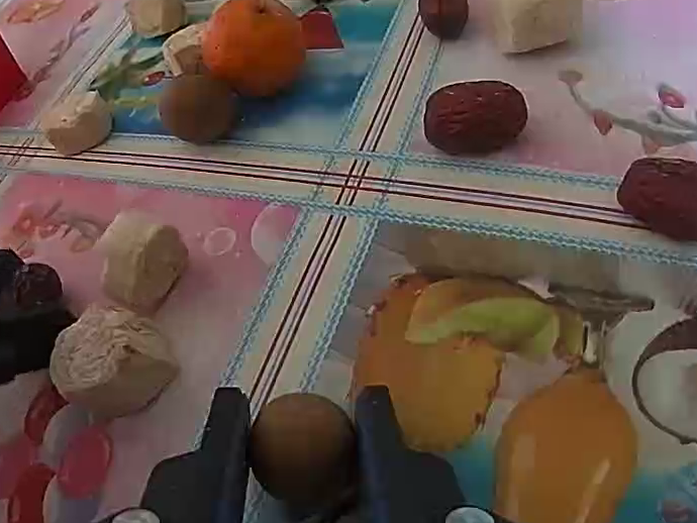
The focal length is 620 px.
Prompt: How wide should I open the fingers to get around the small brown round fruit seen at (305, 453) (m)?
Response: approx. 0.020 metres

Prompt: I want to know how far the orange seen at (255, 47) is from the camera. [m]
Response: approx. 0.182 metres

